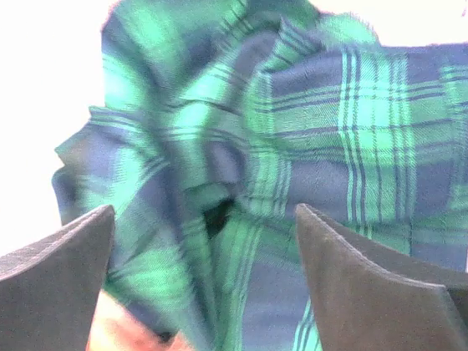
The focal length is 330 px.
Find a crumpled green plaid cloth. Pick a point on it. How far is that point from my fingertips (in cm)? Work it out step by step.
Where the fingertips would meet: at (203, 212), depth ~ 14.9 cm
Crumpled green plaid cloth: at (282, 150), depth ~ 23.4 cm
Forward = object depth - fingertip depth = 23.4 - 14.9 = 8.5 cm
Right of the fingertips ~ 5.2 cm
Down from the fingertips ~ -3.3 cm
Distance = sqrt(forward**2 + right**2 + down**2) = sqrt(8.5**2 + 5.2**2 + (-3.3)**2) = 10.5 cm
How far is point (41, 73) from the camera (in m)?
0.299
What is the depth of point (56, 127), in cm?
29.5
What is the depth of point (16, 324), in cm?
7.7
